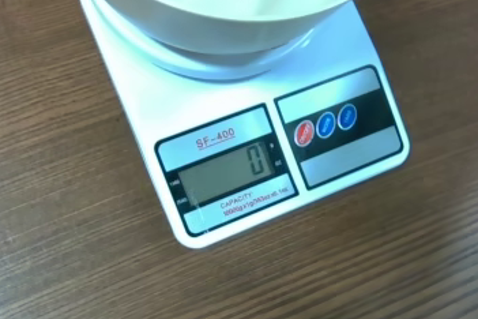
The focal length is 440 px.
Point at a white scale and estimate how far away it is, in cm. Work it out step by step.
Location: (262, 142)
Edge pixels: (127, 115), (362, 20)
Span in pixels = sqrt((362 - 127)^2 + (115 - 20)^2) = 253 px
Actual span ≈ 15.0 cm
Depth = focal length * actual span / span in pixels = 440 * 15.0 / 253 = 26.1 cm
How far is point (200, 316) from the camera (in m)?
0.25
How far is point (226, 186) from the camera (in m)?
0.24
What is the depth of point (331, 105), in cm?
25.4
